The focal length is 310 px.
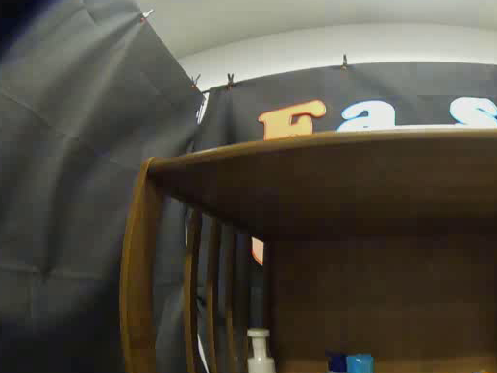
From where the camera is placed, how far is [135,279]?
0.299 m

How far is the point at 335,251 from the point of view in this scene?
549mm

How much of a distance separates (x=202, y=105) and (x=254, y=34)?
0.830 metres

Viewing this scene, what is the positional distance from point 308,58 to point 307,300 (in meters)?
1.428

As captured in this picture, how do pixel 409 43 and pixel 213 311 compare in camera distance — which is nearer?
pixel 213 311

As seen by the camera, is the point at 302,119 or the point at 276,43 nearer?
the point at 302,119

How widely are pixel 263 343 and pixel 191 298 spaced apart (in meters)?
0.160

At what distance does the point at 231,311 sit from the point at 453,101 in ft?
3.237

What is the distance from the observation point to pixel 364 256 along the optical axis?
0.520 meters

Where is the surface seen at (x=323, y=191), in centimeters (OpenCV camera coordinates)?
(8.5, 0.7, 35.3)

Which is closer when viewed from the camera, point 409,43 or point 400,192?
point 400,192

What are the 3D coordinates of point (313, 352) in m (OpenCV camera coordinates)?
(0.095, 0.336, 0.484)

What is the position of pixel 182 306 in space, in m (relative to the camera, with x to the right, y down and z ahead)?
(-0.256, 0.428, 0.996)

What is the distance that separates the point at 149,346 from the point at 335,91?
105.7 centimetres

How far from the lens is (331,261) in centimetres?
54.5

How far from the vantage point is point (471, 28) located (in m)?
1.282

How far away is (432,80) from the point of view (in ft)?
3.091

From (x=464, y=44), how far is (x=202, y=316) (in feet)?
5.764

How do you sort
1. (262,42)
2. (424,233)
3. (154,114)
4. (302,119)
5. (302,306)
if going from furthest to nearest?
(262,42) > (154,114) > (302,119) > (302,306) > (424,233)

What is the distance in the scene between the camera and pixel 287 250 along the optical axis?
1.942 feet

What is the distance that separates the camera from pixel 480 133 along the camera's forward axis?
197 mm

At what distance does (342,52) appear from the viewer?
1.472 meters

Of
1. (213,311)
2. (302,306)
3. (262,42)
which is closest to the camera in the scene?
(213,311)
